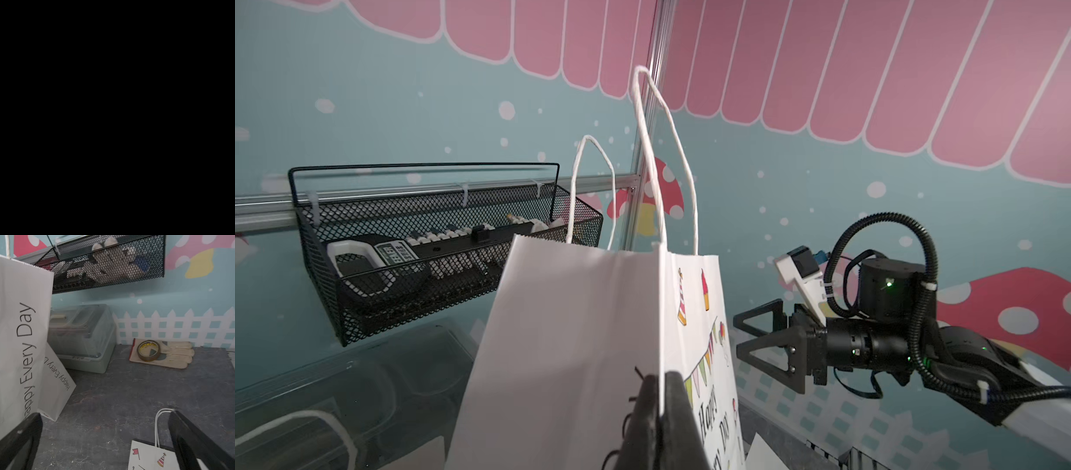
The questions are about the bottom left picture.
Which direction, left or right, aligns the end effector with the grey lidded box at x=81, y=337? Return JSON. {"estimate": "left"}
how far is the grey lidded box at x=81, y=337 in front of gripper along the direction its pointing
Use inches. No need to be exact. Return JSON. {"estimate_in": 15}
